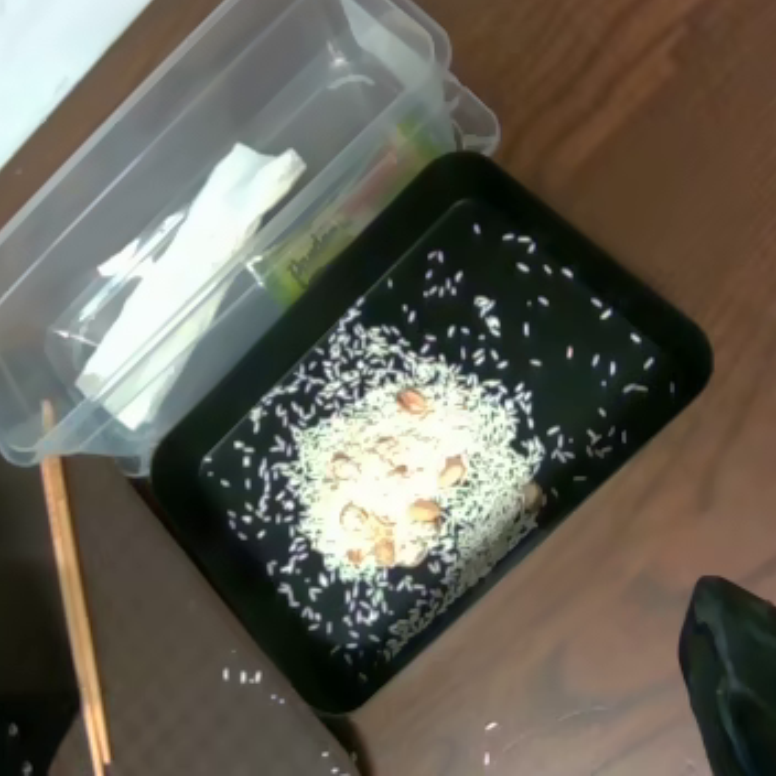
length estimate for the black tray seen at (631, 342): 0.287 m
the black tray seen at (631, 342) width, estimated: 0.189 m
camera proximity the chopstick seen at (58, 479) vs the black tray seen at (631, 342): the black tray
